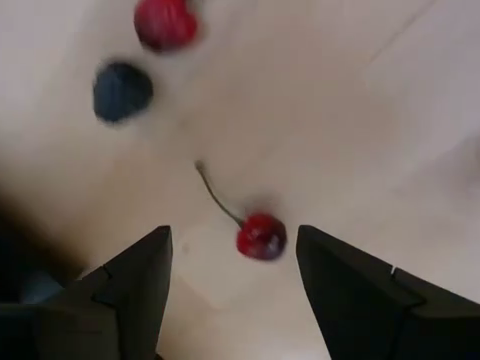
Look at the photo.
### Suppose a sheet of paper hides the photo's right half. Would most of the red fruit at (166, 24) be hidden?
no

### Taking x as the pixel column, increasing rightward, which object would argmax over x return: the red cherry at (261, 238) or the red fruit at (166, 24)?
the red cherry

